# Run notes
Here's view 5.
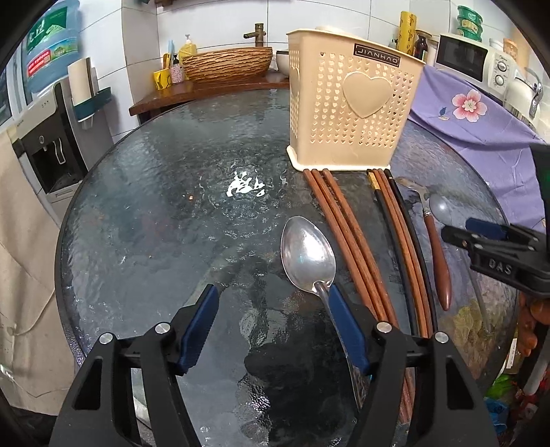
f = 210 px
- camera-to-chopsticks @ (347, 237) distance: 16 cm
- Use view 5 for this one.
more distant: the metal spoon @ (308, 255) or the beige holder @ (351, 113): The beige holder
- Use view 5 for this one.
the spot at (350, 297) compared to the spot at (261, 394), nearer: The spot at (261, 394)
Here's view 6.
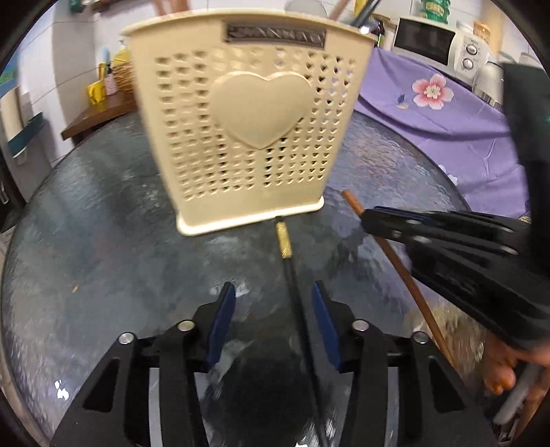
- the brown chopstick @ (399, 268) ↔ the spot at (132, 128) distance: 47 cm
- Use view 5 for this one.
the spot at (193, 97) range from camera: 61 cm
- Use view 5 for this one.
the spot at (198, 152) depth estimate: 26 cm
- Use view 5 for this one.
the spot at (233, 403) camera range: 9 cm
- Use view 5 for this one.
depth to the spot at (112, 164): 27 cm
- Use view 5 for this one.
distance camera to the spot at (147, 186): 22 cm
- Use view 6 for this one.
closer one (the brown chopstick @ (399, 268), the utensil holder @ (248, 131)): The utensil holder
